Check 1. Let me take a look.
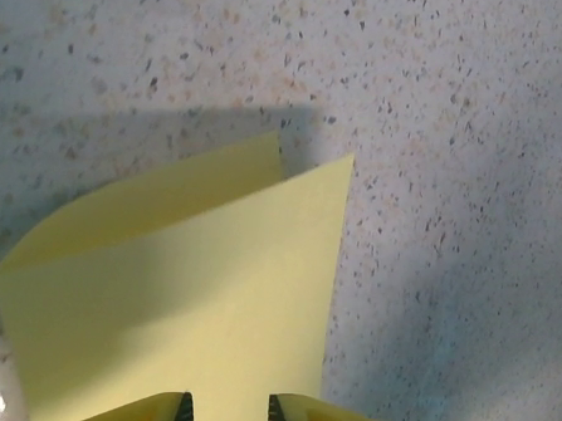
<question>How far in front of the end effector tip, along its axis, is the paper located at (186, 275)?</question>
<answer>46 mm</answer>
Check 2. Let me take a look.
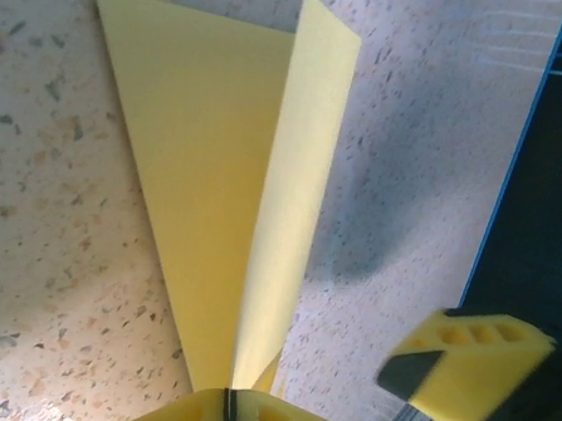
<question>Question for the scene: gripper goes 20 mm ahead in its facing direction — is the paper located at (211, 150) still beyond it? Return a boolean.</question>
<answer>true</answer>
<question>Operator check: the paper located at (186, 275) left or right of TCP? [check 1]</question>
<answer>left</answer>
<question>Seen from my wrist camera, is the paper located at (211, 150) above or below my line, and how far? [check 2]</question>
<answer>36 mm up</answer>
